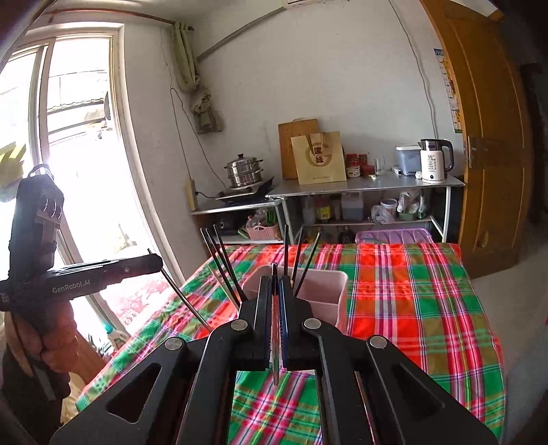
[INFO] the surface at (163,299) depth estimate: 1.60m.
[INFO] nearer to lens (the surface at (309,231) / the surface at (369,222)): The surface at (369,222).
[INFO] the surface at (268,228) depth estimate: 1.34m.
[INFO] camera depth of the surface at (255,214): 1.44m.
